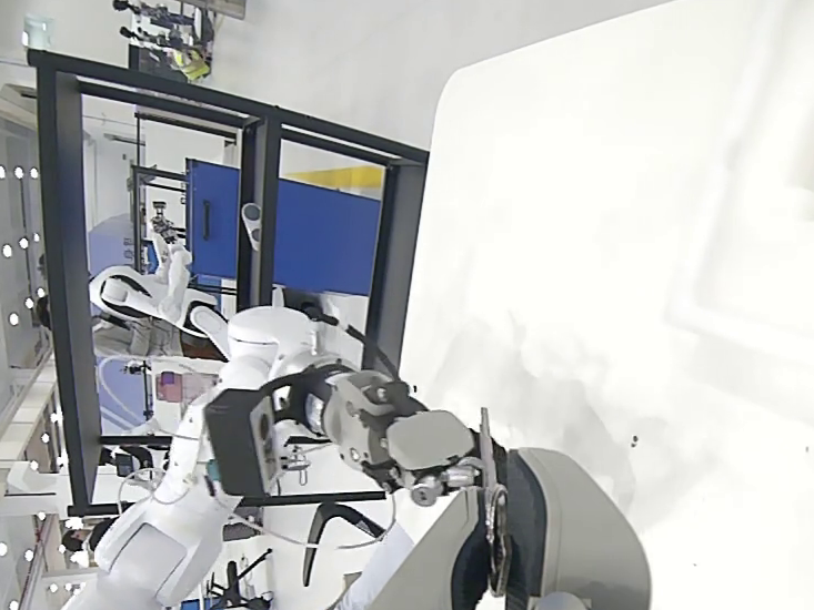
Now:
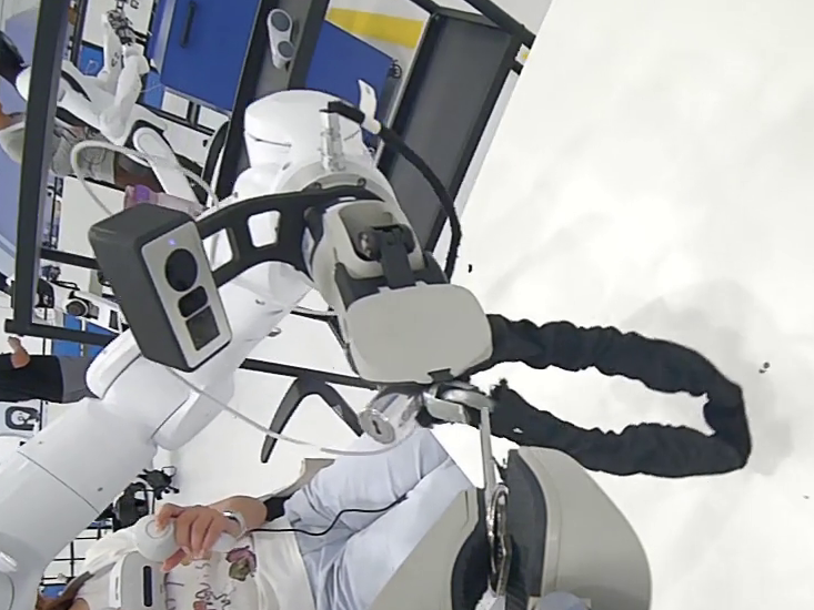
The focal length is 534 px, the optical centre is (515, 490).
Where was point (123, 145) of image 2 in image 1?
[183, 325]
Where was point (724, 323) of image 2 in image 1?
[597, 404]
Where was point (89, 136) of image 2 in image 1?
[154, 324]
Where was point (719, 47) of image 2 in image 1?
[545, 156]
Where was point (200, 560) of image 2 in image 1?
out of view
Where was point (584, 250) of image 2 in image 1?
[487, 357]
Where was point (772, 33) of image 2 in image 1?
[580, 133]
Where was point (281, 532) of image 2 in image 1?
out of view
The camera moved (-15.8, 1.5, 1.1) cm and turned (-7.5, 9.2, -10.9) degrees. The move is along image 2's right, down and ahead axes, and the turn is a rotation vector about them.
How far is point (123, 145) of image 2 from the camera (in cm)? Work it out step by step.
In image 1: (183, 325)
Lens distortion: too large to triangulate
Depth ~ 236.8 cm
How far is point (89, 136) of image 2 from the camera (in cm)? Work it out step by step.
In image 1: (154, 324)
Lens distortion: too large to triangulate
Depth ~ 249.0 cm
